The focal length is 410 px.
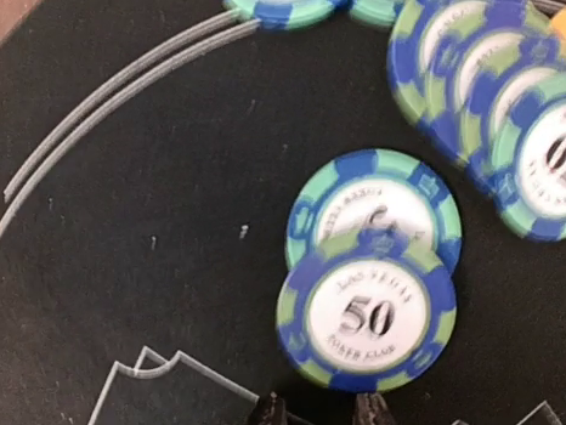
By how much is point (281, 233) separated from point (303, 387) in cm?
3.9

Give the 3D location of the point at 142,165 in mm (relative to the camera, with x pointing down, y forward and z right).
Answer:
(-12, 101, -36)

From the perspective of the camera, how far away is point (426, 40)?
0.265ft

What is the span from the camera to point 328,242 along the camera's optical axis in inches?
3.52

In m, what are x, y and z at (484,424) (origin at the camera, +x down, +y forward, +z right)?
(0.057, 0.090, 0.051)

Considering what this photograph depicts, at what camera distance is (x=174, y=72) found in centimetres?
10.1

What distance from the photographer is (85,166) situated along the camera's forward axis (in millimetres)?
103

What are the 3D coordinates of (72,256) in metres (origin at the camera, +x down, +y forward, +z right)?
(0.013, 0.104, -0.058)

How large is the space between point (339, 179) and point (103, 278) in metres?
0.066

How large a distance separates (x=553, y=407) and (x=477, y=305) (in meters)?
0.041

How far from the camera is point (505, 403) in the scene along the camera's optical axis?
0.089 metres

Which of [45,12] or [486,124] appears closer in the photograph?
[486,124]

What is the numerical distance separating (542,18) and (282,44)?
6.4 cm

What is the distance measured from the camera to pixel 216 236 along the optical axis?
99 millimetres

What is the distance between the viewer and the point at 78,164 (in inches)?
4.08

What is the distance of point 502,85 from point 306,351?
0.239 feet

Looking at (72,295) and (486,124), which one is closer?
(486,124)

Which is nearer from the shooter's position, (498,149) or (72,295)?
(498,149)

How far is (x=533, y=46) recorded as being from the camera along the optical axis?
0.242 ft

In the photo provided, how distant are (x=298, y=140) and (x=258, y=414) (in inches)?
2.49

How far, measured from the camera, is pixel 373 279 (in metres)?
0.087
